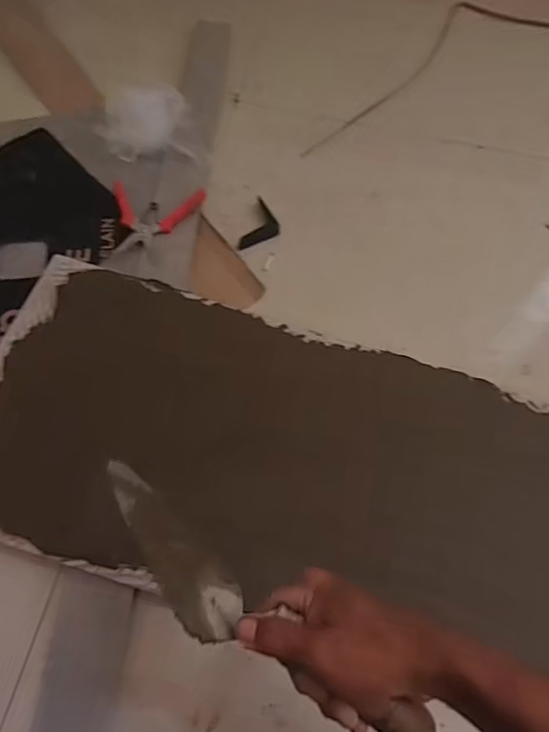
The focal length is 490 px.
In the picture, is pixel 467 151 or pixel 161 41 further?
pixel 161 41

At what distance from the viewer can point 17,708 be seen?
0.500m

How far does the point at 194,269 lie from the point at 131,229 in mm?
111

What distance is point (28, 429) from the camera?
0.615 metres

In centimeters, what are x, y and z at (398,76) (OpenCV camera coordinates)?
(23.3, -54.4, 92.5)

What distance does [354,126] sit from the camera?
86.8 centimetres

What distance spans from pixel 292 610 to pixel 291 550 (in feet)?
1.430

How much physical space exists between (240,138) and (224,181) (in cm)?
11.1

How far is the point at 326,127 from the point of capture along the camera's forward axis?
86.6 cm

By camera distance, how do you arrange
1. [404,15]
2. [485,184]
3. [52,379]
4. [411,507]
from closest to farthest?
[52,379] < [411,507] < [485,184] < [404,15]

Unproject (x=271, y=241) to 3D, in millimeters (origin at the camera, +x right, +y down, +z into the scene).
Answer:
(-4, -197, 779)

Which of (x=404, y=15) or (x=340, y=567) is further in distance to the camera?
(x=404, y=15)

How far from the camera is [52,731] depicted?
0.488m

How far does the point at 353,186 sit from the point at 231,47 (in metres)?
0.449

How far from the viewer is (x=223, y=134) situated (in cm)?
84.2

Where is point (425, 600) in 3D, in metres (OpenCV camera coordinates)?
(0.214, 0.332, 0.697)

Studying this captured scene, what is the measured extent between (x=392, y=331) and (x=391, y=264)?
0.364 ft

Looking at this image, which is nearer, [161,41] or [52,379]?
[52,379]

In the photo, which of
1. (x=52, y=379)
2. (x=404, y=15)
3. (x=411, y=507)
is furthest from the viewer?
(x=404, y=15)

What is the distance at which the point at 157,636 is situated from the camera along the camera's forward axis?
20.74 inches

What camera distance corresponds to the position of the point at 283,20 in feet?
3.402

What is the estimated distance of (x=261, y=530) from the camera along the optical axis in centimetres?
79.0

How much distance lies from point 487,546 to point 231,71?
0.946 m
